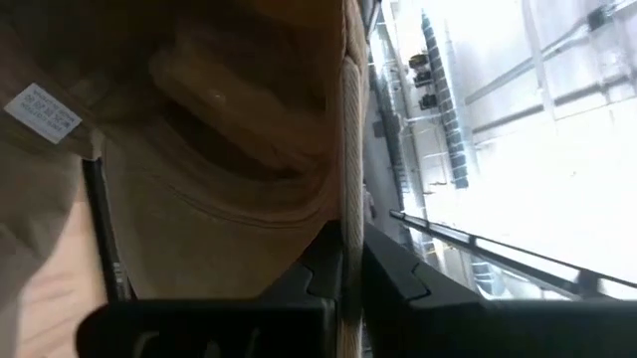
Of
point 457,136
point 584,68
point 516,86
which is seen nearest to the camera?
point 584,68

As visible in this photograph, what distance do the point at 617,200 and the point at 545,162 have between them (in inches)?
26.43

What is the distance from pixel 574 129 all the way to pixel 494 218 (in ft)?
3.905

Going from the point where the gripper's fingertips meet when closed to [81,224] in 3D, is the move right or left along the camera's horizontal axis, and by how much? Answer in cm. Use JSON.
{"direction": "left", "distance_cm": 37.6}

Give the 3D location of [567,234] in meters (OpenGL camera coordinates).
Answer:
(2.010, -0.423, -2.599)

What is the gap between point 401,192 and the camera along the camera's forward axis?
440.2 cm

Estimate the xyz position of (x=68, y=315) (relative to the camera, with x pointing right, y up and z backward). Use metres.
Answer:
(-0.342, -0.180, -0.430)

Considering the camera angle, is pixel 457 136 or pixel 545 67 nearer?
pixel 545 67

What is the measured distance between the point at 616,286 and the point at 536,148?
1.795 metres

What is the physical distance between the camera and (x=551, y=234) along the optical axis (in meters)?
2.739

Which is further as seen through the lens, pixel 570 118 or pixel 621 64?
pixel 570 118

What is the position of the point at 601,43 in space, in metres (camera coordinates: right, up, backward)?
(2.006, 0.996, -2.283)

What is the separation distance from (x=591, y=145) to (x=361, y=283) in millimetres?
3115

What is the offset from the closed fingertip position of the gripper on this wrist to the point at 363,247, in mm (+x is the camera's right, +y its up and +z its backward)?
(1, 2, 23)

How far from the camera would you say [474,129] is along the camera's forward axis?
3.825 metres

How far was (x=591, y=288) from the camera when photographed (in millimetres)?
1560

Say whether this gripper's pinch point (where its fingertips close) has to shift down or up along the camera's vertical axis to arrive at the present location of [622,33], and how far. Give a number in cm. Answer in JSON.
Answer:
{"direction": "up", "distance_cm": 102.0}

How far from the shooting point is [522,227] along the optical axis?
3.052m

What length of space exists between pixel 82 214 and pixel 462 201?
4034 millimetres

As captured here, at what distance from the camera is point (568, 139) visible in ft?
8.553

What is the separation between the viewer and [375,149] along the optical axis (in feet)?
15.070

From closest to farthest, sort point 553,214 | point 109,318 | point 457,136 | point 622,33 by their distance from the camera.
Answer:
1. point 109,318
2. point 622,33
3. point 553,214
4. point 457,136

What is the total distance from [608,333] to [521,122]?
367.3 centimetres

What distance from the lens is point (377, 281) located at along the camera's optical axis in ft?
0.252

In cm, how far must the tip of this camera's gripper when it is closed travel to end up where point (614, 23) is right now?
309.2

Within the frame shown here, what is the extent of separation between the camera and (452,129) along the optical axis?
155.46 inches

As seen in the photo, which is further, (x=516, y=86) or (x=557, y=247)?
(x=516, y=86)
